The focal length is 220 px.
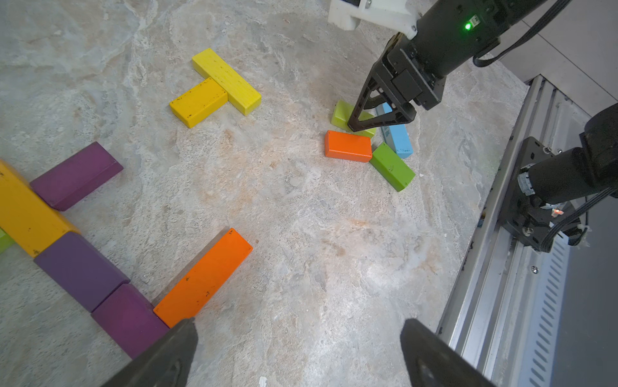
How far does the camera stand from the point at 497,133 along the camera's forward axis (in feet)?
1.25

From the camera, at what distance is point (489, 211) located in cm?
31.2

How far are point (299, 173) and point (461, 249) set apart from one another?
0.23 m

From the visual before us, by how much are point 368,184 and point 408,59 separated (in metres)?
0.13

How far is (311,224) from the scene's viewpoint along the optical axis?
0.789 feet

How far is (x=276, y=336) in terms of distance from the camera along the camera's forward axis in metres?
0.20

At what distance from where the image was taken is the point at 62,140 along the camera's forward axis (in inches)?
8.10

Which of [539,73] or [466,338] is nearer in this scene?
[466,338]

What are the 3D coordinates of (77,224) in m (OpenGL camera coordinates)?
(-0.195, -0.017, -0.188)

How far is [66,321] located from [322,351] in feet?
0.69

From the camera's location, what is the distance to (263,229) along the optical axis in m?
0.23

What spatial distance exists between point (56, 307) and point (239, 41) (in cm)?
33.1

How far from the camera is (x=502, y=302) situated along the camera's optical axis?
266 millimetres

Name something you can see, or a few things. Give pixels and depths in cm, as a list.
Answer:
- light blue block (398,137): 29.6 cm
- long orange block (204,278): 18.7 cm
- dark green block (393,165): 27.9 cm

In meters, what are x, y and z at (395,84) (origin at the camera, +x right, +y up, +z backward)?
(0.101, 0.117, -0.227)

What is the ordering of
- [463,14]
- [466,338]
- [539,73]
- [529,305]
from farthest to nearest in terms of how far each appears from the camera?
[539,73], [529,305], [466,338], [463,14]

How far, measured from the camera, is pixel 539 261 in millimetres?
302

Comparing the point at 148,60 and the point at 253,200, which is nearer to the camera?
the point at 253,200
